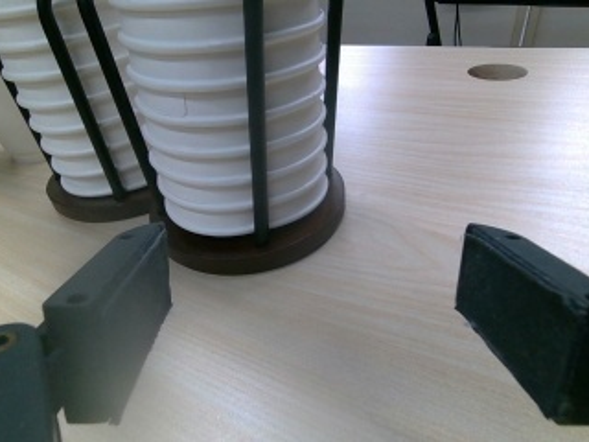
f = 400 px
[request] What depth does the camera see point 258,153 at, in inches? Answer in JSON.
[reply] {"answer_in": 6.2}
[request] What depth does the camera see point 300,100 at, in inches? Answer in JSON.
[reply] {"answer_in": 6.4}
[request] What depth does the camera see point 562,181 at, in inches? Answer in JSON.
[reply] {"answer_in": 8.9}
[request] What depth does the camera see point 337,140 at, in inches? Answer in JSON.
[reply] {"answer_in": 11.5}
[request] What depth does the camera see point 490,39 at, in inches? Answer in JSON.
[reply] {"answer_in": 54.6}
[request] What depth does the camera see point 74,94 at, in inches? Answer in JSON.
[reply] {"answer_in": 7.6}
